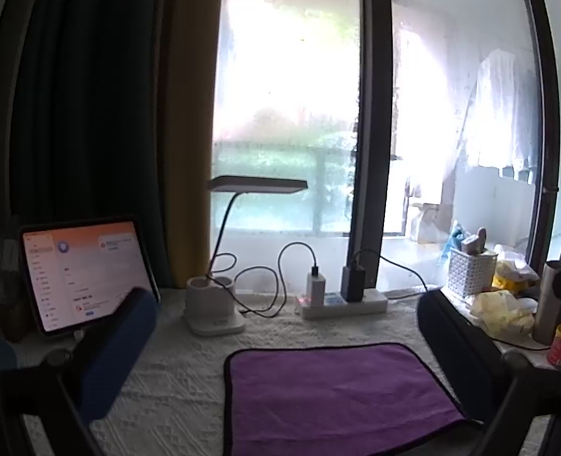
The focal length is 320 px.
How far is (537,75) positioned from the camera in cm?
85.5

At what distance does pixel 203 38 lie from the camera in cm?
50.1

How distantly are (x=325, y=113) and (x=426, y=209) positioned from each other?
416 millimetres

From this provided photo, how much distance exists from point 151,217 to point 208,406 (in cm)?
37.5

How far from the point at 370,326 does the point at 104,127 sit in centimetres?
64.3

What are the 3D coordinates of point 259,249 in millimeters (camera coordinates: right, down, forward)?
(-54, 55, 793)

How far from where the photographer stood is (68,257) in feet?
1.445

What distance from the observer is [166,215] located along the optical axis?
0.595 metres

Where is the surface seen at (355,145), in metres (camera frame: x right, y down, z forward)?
(0.196, -0.214, 0.789)

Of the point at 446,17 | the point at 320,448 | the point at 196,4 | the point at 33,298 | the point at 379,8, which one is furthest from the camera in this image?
the point at 446,17

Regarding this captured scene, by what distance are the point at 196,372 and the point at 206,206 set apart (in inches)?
12.70

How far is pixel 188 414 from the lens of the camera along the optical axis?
32.0 cm

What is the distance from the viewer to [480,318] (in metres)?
0.512

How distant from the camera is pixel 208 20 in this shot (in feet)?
1.611

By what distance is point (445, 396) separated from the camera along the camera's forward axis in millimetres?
348

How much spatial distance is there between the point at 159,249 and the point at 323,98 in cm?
53.0

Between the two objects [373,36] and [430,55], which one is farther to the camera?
[430,55]

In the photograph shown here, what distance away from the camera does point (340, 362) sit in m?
0.452

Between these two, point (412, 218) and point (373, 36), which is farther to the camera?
point (412, 218)

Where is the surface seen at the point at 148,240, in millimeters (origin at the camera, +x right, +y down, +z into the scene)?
(-261, 28, 590)

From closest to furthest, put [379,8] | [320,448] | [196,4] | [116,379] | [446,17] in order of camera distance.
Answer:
1. [116,379]
2. [320,448]
3. [196,4]
4. [379,8]
5. [446,17]

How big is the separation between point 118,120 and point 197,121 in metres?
0.153

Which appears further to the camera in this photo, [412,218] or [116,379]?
[412,218]
